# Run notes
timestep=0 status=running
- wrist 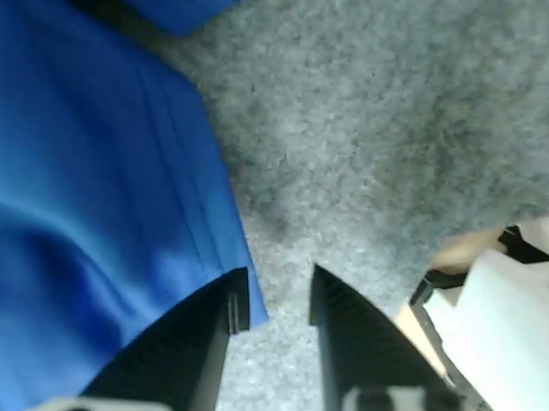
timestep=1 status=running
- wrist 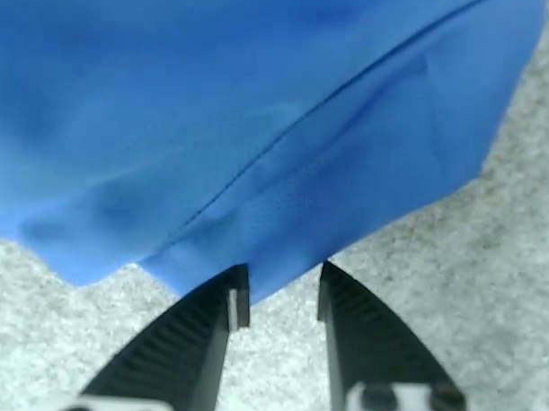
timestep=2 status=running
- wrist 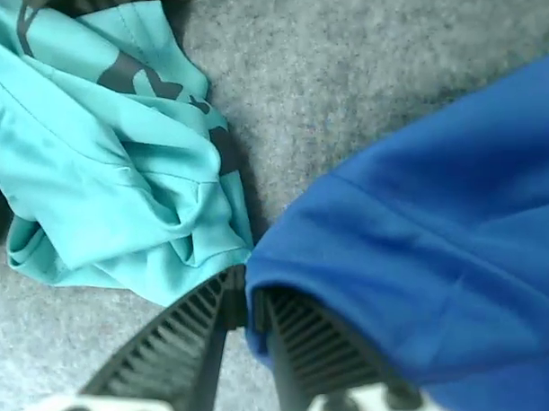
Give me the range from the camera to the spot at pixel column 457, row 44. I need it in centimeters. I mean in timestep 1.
10.6

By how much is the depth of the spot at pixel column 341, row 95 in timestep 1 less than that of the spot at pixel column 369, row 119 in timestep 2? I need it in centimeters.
6.3

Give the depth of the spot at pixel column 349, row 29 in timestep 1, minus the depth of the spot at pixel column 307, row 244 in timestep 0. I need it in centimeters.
-4.2

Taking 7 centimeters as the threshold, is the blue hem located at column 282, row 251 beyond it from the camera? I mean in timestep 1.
Yes

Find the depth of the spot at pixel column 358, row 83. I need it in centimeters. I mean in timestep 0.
12.7

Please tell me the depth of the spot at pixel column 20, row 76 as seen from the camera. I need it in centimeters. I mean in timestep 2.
15.9

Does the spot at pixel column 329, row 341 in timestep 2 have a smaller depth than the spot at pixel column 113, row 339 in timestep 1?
Yes

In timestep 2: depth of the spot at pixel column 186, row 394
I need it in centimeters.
7.8

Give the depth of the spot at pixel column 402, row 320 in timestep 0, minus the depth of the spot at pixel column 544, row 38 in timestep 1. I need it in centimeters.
5.7

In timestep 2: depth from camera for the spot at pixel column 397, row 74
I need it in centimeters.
16.8

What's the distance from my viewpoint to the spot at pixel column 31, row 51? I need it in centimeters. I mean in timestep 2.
16.8

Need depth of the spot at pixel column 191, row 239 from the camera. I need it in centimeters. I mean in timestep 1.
12.8

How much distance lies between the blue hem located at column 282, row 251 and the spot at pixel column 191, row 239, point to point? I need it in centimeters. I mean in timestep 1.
2.9

